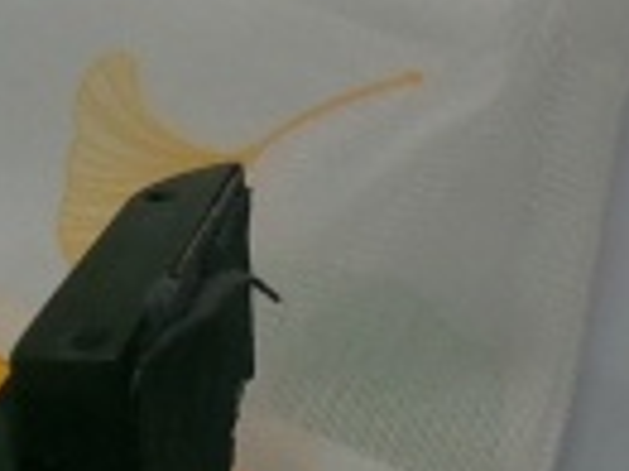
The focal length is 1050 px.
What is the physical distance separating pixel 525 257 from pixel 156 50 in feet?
0.254

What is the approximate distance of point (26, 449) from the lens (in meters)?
0.074

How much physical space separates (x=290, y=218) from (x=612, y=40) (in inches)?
2.22

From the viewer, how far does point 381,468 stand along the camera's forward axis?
0.454 ft

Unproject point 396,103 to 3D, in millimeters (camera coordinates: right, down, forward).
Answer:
(13, -21, 163)

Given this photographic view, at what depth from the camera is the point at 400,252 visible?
0.152 meters

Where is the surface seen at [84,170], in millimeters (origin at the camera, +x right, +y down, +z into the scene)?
(-37, -11, 177)

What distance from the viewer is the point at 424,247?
0.151 meters

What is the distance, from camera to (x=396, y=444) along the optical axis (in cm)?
13.9

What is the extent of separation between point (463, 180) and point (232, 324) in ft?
0.230

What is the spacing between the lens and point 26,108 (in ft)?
0.614

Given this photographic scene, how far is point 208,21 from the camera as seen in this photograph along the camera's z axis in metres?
0.184

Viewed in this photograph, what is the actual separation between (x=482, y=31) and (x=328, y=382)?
0.201 feet

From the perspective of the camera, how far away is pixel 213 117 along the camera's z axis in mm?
174

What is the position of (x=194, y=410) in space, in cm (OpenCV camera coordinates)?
(-0.9, 1.3, 8.3)

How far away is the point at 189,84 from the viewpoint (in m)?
0.179
